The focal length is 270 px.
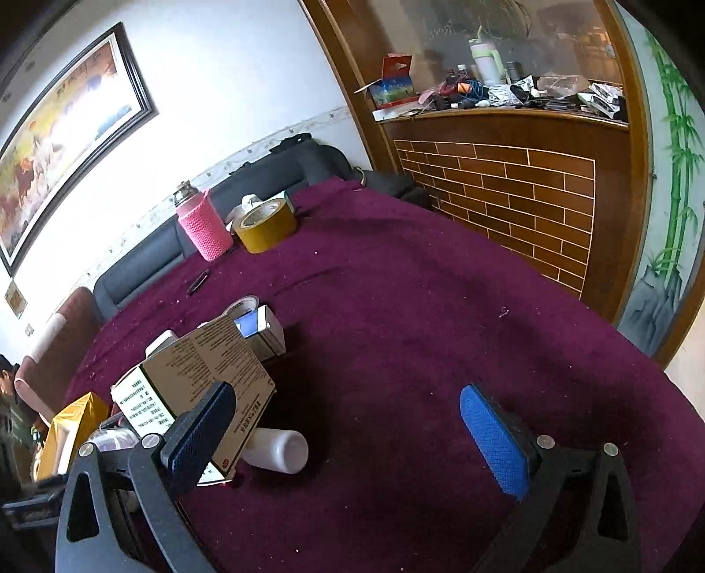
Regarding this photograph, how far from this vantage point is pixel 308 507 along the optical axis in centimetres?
12.5

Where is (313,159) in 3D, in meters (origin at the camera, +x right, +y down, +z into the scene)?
(-0.203, -0.833, 1.389)

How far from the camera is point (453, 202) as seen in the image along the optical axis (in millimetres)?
986

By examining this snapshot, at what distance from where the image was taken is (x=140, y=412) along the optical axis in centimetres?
9.9

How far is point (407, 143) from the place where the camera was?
1036 mm

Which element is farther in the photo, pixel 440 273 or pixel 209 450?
pixel 440 273

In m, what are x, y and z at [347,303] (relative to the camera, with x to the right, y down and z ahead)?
(-0.001, -0.001, 0.257)

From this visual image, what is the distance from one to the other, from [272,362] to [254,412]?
0.269 ft

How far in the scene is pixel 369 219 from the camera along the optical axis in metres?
0.37

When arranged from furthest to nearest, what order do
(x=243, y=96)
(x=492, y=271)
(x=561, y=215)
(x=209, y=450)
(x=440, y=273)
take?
1. (x=243, y=96)
2. (x=561, y=215)
3. (x=440, y=273)
4. (x=492, y=271)
5. (x=209, y=450)

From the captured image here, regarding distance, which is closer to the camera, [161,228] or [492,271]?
[492,271]

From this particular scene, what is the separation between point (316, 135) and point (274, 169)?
1.398ft

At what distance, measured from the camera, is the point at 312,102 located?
1.41 metres

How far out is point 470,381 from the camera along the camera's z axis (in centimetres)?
15.3

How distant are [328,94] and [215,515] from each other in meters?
2.01

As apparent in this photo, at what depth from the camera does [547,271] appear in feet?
2.32

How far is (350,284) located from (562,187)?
676mm

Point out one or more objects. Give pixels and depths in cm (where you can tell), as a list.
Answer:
- brown padded chair [57,339]
- long dark grey sofa [258,175]: 136.7 cm
- dark purple fuzzy cloth [419,308]: 21.8 cm
- white wall [211,88]
